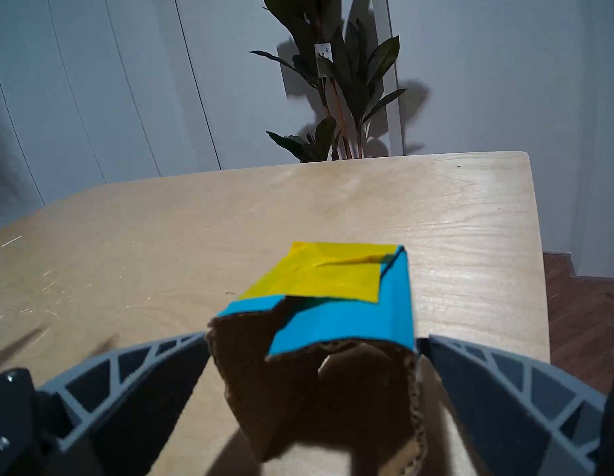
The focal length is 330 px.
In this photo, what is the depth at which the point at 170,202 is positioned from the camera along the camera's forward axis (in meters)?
0.524

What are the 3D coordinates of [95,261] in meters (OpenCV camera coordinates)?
(-0.238, 0.026, 0.351)

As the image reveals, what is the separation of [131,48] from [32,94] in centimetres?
67.5

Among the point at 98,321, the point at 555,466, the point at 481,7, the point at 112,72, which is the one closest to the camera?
the point at 555,466

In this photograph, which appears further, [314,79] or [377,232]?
[314,79]

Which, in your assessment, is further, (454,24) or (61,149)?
(61,149)

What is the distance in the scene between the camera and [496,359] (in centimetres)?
8.4

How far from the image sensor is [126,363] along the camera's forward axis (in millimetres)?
84

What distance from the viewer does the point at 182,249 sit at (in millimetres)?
328

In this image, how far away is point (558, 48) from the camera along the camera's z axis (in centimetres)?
107.5

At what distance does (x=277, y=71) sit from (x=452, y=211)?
1.728 meters

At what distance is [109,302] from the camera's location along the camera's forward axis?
255mm

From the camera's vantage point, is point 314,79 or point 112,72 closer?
point 314,79

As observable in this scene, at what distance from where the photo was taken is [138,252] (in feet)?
1.137

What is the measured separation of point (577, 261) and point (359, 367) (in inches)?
62.30

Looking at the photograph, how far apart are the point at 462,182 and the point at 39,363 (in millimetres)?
397

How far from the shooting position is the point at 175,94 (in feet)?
6.368

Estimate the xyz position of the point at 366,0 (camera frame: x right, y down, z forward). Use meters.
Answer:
(0.230, -0.948, 1.207)

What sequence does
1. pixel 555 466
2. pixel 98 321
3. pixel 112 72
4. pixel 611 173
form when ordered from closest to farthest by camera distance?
pixel 555 466 < pixel 98 321 < pixel 611 173 < pixel 112 72

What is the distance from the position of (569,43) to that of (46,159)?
2626 millimetres

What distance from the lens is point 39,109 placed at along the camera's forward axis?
1645 mm

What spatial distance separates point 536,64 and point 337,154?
900 millimetres

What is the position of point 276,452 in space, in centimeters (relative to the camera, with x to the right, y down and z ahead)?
(-1.2, 8.2, 11.7)
